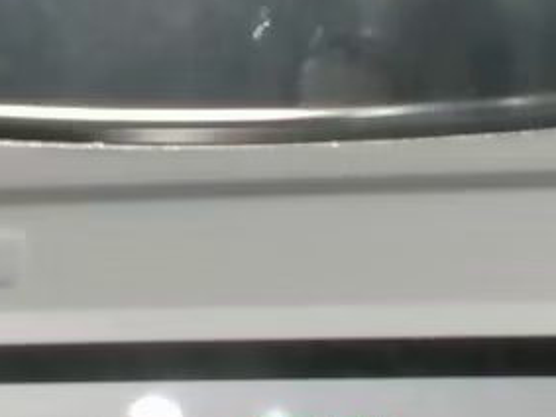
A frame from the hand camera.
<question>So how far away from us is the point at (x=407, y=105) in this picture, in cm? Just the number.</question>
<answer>17</answer>
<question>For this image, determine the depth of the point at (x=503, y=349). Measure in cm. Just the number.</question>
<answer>18</answer>
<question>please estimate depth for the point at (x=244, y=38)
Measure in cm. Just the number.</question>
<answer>17</answer>
